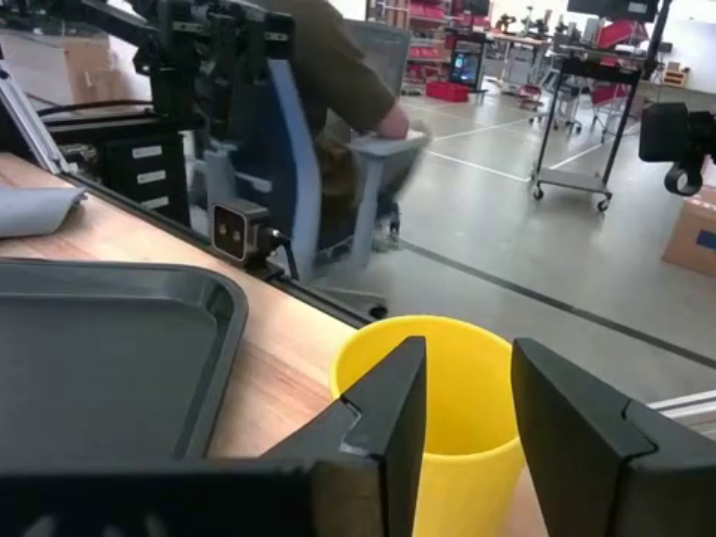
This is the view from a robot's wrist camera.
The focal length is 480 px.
The yellow cup at x=473, y=460 lands on which side, left or right, if the image is flipped side-to-side?
Answer: Left.
Would cropping away the right half of this picture keep the part of the tray at x=91, y=343 in view?
Answer: Yes.
